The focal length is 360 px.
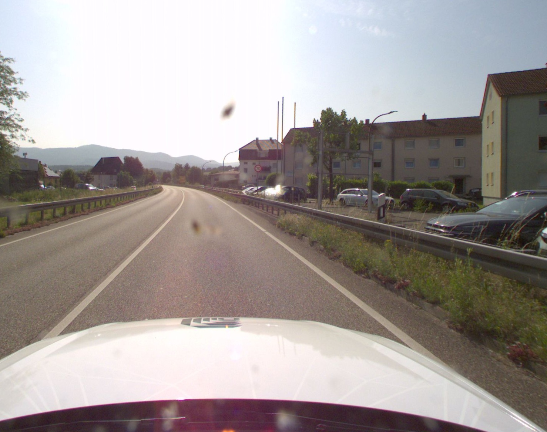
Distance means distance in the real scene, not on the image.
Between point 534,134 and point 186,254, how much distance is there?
31339mm

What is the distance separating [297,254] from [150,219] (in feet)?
30.9

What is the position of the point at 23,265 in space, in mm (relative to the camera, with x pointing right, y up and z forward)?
(-4818, -981, 6255)

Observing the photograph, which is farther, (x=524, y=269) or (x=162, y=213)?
(x=162, y=213)

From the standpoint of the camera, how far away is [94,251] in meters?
7.77

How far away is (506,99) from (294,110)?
15.8 meters

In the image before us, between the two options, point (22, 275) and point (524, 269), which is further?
point (22, 275)

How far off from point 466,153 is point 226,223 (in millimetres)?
46605

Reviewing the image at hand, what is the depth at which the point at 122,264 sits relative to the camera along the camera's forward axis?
6.54m

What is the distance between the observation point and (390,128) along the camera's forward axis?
56171mm

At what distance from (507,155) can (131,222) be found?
28961 mm

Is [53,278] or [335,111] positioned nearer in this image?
[53,278]

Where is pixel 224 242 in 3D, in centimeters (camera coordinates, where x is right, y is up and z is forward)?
(-134, -66, 930)

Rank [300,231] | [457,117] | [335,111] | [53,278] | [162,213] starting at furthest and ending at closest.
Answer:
[457,117]
[335,111]
[162,213]
[300,231]
[53,278]

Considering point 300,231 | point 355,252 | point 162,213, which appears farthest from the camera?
point 162,213

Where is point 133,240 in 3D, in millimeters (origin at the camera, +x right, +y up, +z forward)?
(-3889, -681, 9423)

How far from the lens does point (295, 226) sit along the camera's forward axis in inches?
435

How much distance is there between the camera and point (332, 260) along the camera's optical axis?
7.36m

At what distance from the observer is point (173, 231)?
37.4 ft

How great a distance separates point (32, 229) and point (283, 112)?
19.9m

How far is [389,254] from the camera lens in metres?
5.96

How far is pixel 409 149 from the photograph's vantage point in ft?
176

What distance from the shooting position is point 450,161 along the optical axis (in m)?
52.1
